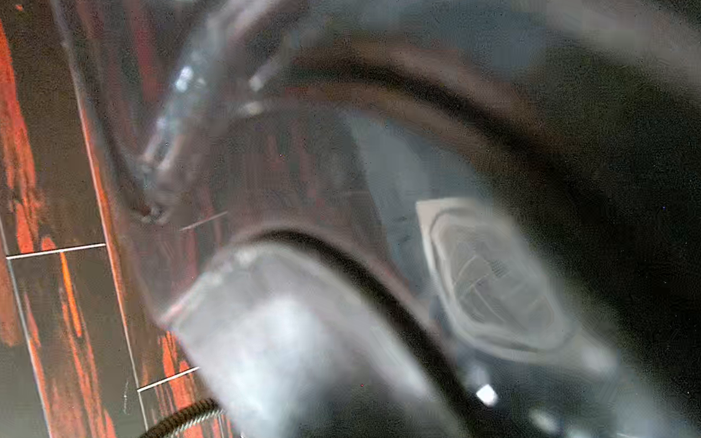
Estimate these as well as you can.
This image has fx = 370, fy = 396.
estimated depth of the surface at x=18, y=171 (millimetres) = 550
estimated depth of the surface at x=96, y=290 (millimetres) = 590
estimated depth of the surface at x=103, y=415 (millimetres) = 578
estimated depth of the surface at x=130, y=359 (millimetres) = 609
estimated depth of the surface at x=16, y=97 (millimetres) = 558
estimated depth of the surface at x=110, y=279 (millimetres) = 603
